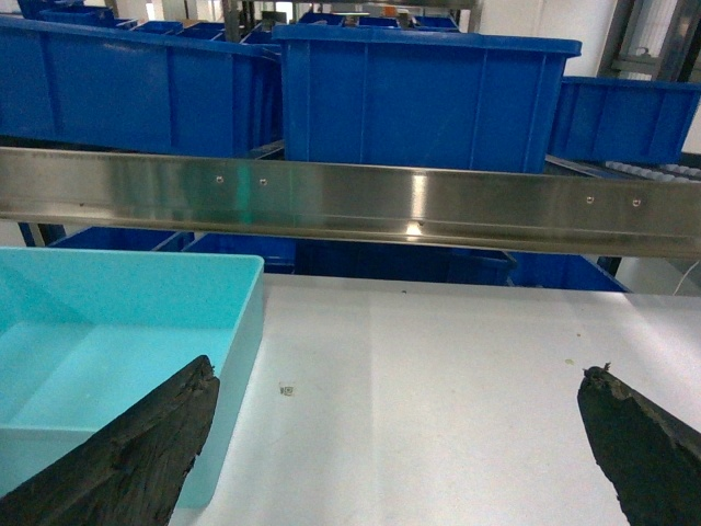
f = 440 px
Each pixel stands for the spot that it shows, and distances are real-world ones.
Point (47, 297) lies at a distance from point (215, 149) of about 0.322 m.
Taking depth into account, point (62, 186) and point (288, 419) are 0.434 m apart.
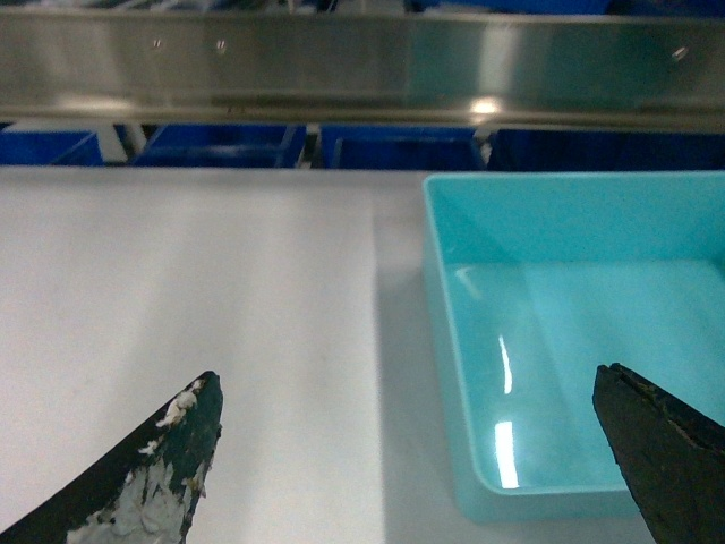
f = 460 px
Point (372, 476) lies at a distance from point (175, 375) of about 0.172 m.
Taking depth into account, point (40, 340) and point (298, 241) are 0.235 m apart.
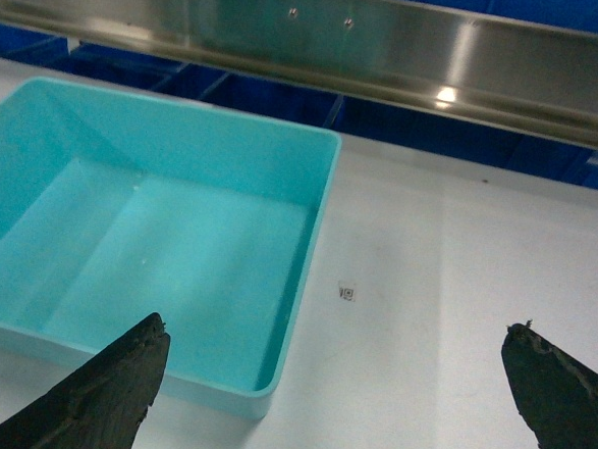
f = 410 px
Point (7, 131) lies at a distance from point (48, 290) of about 0.158 m.
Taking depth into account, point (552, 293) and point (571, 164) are 0.489 m apart.
